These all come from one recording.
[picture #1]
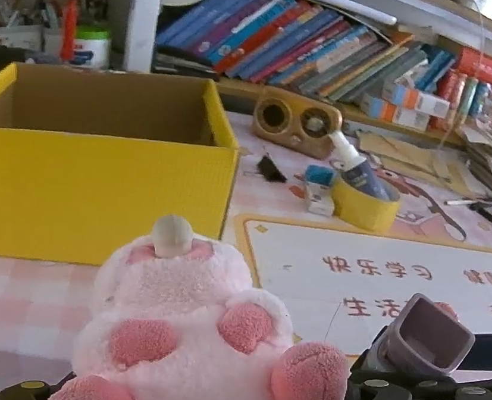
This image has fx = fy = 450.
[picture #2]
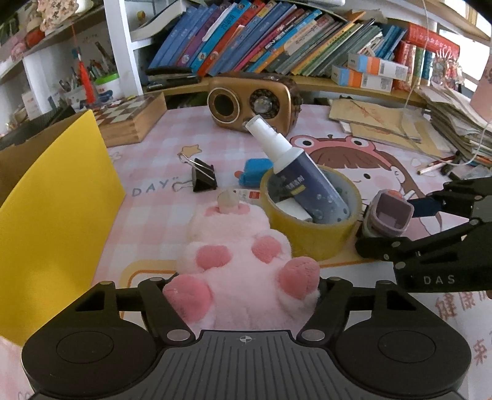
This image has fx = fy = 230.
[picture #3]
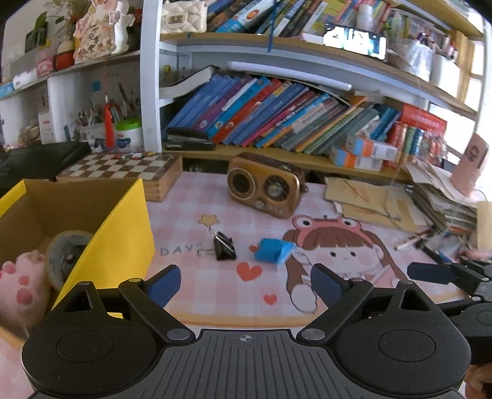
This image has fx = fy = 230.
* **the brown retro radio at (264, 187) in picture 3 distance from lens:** 15 inches.
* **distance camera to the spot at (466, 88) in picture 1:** 37 inches.
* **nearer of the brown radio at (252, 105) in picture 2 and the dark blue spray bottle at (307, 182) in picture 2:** The dark blue spray bottle.
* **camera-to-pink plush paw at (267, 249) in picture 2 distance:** 4 inches.
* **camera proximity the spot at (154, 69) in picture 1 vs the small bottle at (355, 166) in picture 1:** The small bottle at (355, 166) in picture 1.
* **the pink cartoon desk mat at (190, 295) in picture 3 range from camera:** 10 inches.
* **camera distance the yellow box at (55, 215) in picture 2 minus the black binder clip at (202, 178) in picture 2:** -4 inches.
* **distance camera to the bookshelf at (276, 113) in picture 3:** 21 inches.
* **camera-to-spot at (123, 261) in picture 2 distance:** 8 inches.
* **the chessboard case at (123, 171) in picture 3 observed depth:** 16 inches.
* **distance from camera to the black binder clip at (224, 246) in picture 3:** 12 inches.
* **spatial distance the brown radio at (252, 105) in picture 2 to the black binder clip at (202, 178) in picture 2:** 5 inches.
